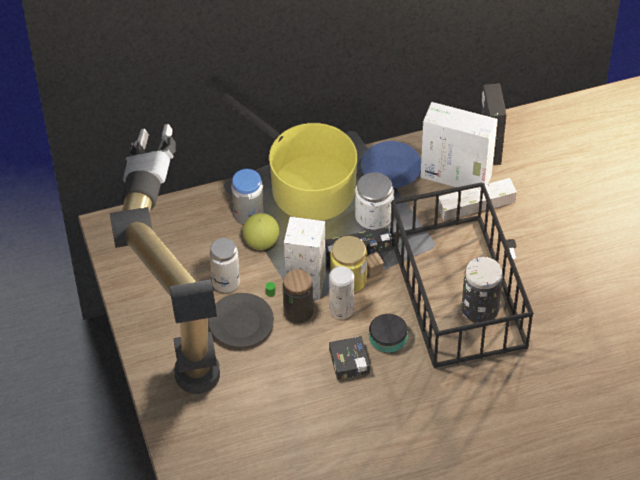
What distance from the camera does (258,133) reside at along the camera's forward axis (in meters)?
4.854

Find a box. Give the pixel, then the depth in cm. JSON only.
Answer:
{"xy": [306, 250], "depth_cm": 411.4}

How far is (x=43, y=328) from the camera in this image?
5.231 m

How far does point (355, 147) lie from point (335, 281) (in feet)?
1.657

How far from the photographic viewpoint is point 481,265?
4126 mm

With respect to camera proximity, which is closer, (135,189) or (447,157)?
(135,189)

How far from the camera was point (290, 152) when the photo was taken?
446.0cm

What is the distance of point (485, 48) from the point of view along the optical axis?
486.7cm

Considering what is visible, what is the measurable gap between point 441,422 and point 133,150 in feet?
2.880

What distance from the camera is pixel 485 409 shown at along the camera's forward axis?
4077mm

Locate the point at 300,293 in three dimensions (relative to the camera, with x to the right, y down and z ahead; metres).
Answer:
(-0.042, 0.115, 4.122)

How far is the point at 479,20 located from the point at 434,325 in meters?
1.044

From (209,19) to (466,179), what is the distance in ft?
2.327

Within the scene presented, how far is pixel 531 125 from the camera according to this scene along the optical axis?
455.2cm

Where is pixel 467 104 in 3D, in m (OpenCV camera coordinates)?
(0.388, -0.356, 5.024)

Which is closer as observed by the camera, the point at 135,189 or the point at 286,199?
the point at 135,189

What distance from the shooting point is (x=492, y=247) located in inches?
170.03
